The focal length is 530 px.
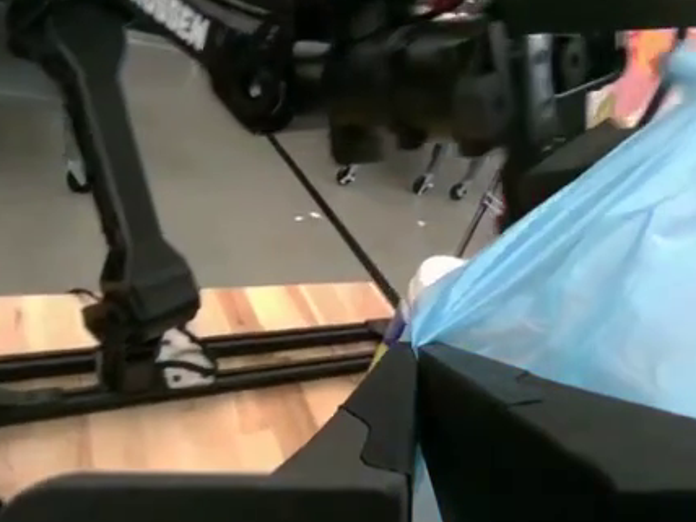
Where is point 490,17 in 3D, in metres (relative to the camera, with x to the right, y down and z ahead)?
(0.055, -0.095, 0.204)

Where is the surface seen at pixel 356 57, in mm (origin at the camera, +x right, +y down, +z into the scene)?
(5, -103, 269)

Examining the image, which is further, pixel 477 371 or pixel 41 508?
pixel 477 371

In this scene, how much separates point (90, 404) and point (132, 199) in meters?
0.215

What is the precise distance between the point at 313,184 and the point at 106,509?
3.086 meters

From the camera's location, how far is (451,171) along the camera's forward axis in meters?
3.587

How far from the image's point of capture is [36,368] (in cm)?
53.1

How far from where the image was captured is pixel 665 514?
0.033 meters

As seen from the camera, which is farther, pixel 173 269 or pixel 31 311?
pixel 31 311

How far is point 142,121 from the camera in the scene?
307.5 cm

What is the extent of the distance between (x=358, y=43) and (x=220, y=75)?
0.098 meters

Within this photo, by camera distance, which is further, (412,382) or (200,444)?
(200,444)

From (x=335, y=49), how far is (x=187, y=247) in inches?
80.61

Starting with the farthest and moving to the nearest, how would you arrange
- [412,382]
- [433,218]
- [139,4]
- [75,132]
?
1. [433,218]
2. [75,132]
3. [139,4]
4. [412,382]

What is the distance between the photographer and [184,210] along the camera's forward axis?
2.444 metres

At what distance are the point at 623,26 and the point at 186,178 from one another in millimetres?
2702

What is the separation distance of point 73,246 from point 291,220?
3.389 feet

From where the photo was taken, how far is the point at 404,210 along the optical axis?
3.158 meters

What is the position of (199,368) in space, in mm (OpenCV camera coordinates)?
(-164, 119, 584)

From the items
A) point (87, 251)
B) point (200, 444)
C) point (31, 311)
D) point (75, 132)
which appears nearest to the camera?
point (75, 132)

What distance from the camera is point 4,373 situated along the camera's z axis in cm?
51.5

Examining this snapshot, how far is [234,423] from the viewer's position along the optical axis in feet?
1.867

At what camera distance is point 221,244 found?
2307 millimetres
